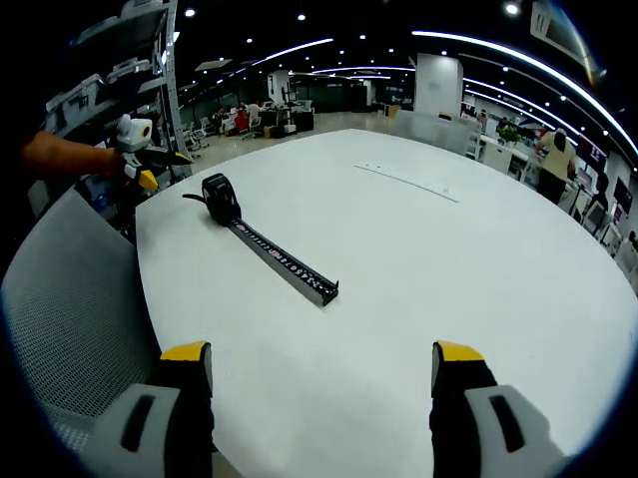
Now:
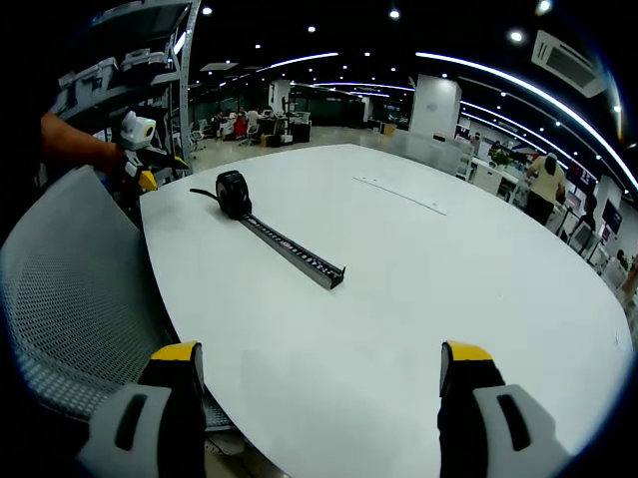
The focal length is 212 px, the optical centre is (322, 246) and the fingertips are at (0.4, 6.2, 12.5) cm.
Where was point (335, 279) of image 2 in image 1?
[327, 295]
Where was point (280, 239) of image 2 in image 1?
[268, 248]
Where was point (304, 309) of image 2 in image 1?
[293, 331]
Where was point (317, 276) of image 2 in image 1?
[308, 291]
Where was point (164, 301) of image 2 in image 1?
[151, 321]
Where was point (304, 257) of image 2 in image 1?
[293, 269]
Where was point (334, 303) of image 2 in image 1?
[328, 321]
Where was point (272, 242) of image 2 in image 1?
[260, 251]
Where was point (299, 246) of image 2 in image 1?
[288, 256]
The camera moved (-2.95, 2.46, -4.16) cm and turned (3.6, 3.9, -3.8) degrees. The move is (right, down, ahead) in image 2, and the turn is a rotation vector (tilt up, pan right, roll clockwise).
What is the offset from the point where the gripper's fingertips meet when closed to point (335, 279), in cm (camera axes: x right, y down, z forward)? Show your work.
In image 1: (327, 295)
Lens distortion: small
With the camera's turn undone = (327, 295) rotated by (-3.6, -3.9, 3.8) degrees = (309, 309)
Disparity in y = 309 − 279 = 30 px
Pixels from centre = 309 − 246 = 63 px
Depth = (focal length × move down − pixels from centre × move ahead) / disparity = (212 × 2.46 − 63 × (-4.16)) / 30 = (521.52 − (-262.08)) / 30 = 783.6 / 30 = 26.1 cm
Right of the camera = (x − centre x) × depth / focal length = (335 − 322) × 26.1 / 212 = 1.6 cm
Down from the camera = (y − centre y) × depth / focal length = (279 − 246) × 26.1 / 212 = 4.1 cm
Offset = (right, down, depth) − fingertips = (1.6, 4.1, 26.1) − (0.4, 6.2, 12.5) = (1.2, -2.1, 13.6) cm
Between the fingers? no
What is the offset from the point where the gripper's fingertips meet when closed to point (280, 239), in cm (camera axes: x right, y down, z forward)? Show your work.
In image 1: (268, 248)
Lens distortion: small
With the camera's turn undone = (268, 248) rotated by (-3.6, -3.9, 3.8) degrees = (252, 257)
Disparity in x = 252 − 280 = -28 px
Pixels from centre = 252 − 322 = -70 px
Depth = (focal length × move right − pixels from centre × move ahead) / disparity = (212 × (-2.95) − (-70) × (-4.16)) / (-28) = (-625.4 − 291.2) / (-28) = -916.6 / (-28) = 32.7 cm
Right of the camera ≈ -6.7 cm
Down from the camera ≈ -1.1 cm
Offset = (right, down, depth) − fingertips = (-6.7, -1.1, 32.7) − (0.4, 6.2, 12.5) = (-7.1, -7.3, 20.2) cm
Between the fingers? no
